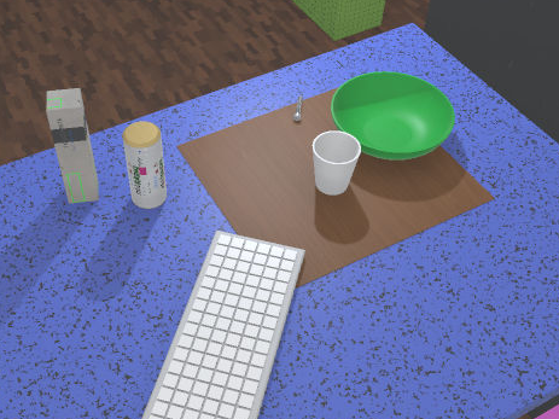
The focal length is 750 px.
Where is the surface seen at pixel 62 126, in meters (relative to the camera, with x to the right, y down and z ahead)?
(-0.293, -0.112, 0.999)

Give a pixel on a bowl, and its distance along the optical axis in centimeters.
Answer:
(392, 114), 126.8 centimeters

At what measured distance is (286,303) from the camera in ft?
3.270

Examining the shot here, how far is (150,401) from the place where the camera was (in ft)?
2.936

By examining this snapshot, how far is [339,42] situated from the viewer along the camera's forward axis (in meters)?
2.559

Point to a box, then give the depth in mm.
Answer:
(73,144), 1027 mm

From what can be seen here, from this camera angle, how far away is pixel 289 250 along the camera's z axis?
1052 millimetres

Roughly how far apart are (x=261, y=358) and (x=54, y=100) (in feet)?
1.421

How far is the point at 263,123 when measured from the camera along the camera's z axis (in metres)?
1.247

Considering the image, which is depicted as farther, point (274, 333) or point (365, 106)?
point (365, 106)

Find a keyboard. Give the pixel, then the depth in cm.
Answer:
(217,365), 93.1 cm

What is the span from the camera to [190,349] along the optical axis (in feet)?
3.097

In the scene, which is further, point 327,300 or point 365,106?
point 365,106

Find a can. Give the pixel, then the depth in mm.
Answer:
(145,164), 1040 mm

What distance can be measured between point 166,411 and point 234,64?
1.730 metres

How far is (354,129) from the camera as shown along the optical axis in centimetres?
123.7

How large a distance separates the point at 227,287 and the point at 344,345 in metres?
0.171

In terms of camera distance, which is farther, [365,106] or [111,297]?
[365,106]

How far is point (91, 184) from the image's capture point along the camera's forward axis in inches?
42.97

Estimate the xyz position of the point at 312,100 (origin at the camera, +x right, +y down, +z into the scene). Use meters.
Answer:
(0.055, -0.185, 1.290)

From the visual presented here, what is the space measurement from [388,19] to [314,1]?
27.6cm
